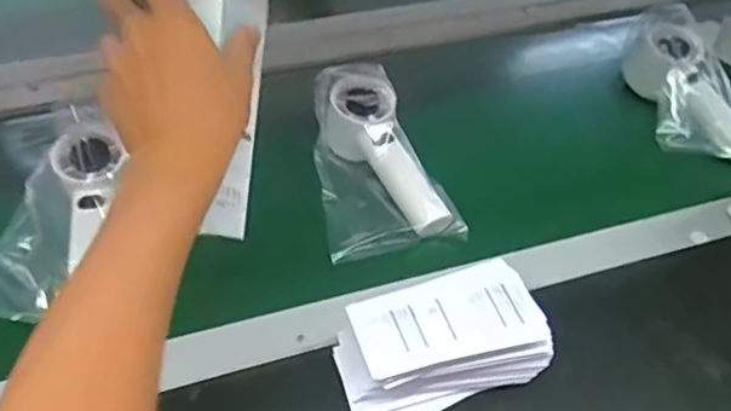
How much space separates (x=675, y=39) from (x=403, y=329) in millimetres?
460

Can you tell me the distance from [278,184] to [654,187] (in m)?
0.45

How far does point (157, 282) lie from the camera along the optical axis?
0.32m

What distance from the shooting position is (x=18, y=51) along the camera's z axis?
980 millimetres

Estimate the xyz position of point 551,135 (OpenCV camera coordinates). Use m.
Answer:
(0.249, -0.093, 0.934)

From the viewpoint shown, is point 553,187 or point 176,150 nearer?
point 176,150

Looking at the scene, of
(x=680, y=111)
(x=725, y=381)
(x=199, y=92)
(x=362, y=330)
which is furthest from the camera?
(x=680, y=111)

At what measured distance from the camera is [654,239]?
58.1cm

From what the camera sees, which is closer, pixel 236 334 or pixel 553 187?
pixel 236 334

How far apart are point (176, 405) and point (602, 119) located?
623 millimetres

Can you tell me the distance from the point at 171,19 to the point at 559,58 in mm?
612

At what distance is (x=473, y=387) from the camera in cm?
45.3

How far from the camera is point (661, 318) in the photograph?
0.53 metres

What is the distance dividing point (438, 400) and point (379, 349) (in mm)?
61

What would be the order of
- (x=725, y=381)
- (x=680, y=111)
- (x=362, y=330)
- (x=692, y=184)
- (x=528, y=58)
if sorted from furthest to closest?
(x=528, y=58) → (x=692, y=184) → (x=680, y=111) → (x=725, y=381) → (x=362, y=330)

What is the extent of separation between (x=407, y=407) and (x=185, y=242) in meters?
0.20

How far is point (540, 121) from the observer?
94.2cm

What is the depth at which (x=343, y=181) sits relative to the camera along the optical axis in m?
0.60

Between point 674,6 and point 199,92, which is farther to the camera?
point 674,6

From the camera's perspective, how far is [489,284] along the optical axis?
469 millimetres

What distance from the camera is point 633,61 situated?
0.74 meters

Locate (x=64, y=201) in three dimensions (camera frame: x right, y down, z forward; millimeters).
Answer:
(-233, -3, 531)

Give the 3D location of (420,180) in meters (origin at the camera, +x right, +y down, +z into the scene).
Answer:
(0.046, -0.020, 0.578)
